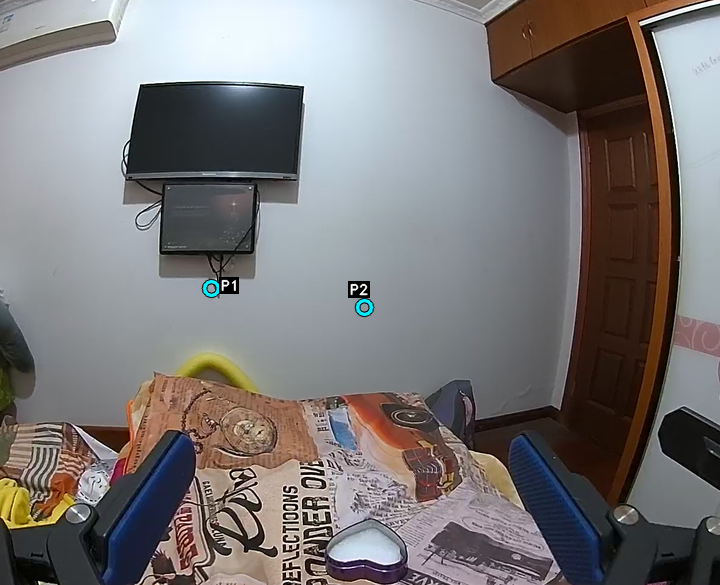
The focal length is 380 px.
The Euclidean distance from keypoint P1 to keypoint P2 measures 70 cm.
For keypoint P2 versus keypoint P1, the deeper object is keypoint P2.
